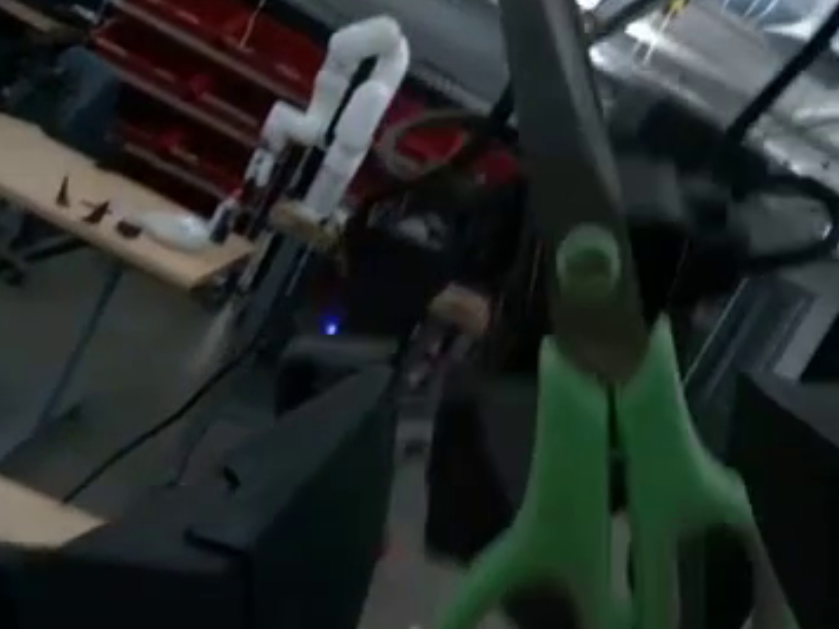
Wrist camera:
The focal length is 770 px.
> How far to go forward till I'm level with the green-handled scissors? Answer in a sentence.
Projected onto the approach axis, the distance from the fingertips to the green-handled scissors comes to 2.1 cm.
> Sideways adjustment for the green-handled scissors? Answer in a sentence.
The lateral move that lines the hand up with the green-handled scissors is 0.7 cm right.
